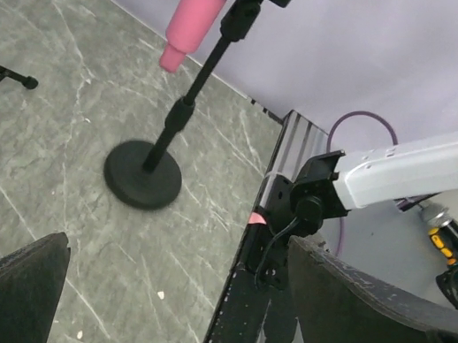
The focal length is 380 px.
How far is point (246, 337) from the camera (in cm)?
49.2
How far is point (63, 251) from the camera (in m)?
0.15
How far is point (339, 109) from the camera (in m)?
0.75
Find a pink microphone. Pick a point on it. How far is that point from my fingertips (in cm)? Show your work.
Where the fingertips would meet: at (176, 244), depth ≈ 14.9 cm
Pink microphone: at (202, 2), depth ≈ 29.3 cm
Forward = object depth − fingertip depth = 29.3 − 14.9 = 14.4 cm
Right of the fingertips ≈ 1.4 cm
Down from the fingertips ≈ -17.0 cm
Total distance = √(forward² + right² + down²) = √(14.4² + 1.4² + (-17.0)²) = 22.3 cm
